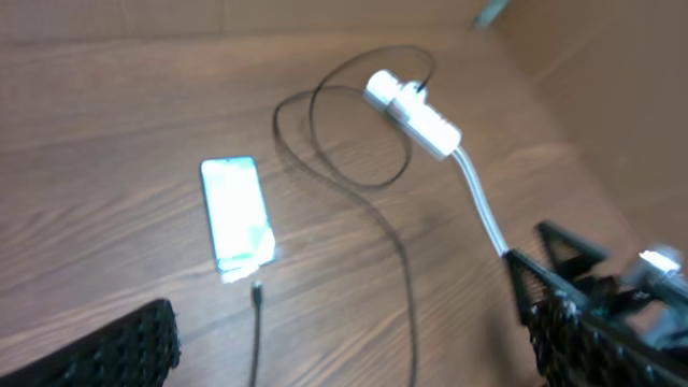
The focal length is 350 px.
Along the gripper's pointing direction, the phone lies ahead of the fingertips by 0.32 meters.
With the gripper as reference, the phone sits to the left.
